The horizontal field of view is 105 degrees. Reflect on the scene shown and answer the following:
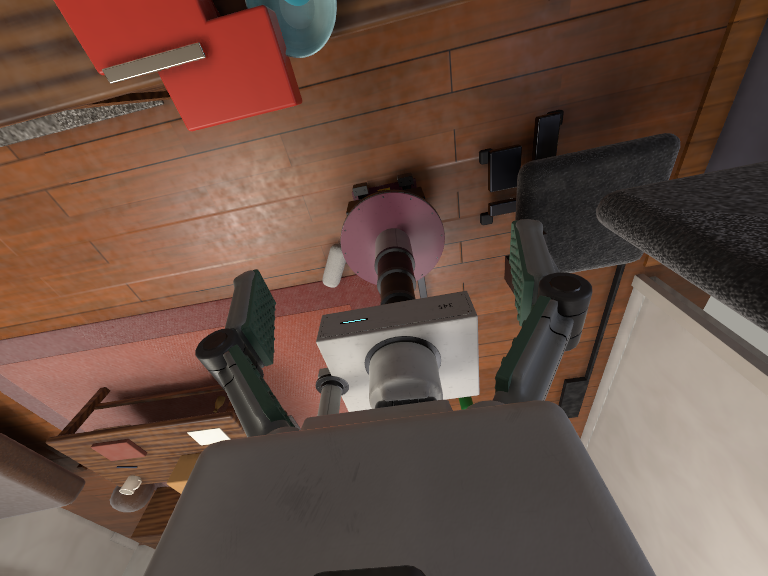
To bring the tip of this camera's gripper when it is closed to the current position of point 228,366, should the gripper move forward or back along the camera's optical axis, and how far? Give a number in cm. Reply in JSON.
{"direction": "back", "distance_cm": 4.9}

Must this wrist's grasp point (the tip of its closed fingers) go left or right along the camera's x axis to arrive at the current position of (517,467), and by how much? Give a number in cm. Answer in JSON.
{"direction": "right", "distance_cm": 2.2}

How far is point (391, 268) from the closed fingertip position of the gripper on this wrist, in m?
0.891

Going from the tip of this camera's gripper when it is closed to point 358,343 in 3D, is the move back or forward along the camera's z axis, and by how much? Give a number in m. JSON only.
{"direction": "forward", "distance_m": 0.546}

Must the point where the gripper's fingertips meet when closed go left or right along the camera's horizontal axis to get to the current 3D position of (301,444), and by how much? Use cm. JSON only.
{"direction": "left", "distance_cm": 1.7}

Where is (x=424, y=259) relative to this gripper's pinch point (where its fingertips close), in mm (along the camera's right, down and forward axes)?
(190, -123, 1236)

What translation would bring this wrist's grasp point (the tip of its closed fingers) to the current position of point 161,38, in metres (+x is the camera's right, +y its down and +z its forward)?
(-0.365, -0.398, 0.329)

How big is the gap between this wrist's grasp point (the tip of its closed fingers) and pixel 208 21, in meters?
0.596

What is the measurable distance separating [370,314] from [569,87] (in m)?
1.302

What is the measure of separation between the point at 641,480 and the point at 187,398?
3436 mm

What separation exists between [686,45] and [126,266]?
2.818 meters

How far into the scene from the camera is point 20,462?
2.370 m

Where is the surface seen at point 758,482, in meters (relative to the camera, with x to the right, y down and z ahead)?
(1.653, 0.859, 1.309)

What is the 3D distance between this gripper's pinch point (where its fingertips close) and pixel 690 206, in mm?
639

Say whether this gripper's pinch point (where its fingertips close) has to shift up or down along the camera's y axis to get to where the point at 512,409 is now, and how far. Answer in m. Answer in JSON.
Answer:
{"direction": "down", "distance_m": 0.035}

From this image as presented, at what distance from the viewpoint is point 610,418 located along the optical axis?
7.692 ft

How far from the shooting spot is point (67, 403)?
7.791 feet

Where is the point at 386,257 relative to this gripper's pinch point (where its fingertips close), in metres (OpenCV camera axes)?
(0.009, -0.105, 0.969)

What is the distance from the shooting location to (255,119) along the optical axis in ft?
4.188

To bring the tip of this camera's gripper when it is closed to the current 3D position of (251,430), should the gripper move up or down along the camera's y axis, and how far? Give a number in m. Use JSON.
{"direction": "down", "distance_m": 0.054}
